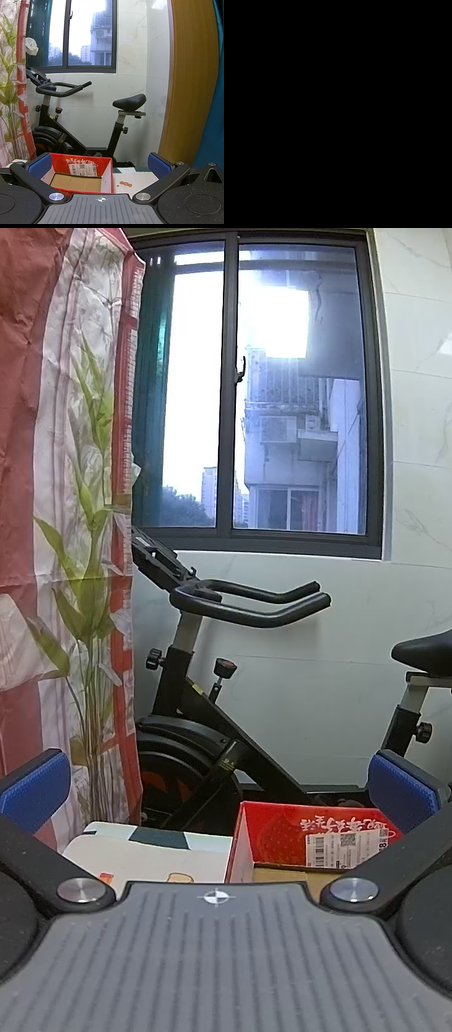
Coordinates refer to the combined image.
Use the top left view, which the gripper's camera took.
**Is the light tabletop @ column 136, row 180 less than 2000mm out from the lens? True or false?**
True.

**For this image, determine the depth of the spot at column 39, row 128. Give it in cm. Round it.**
I'd estimate 106cm.

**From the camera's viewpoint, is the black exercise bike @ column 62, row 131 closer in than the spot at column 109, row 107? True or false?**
True.

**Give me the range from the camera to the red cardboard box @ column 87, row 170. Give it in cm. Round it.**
65cm or so.

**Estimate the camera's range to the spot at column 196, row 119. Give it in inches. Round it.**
I'd estimate 29in.

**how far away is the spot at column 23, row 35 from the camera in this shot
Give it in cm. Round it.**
Estimated at 74cm.

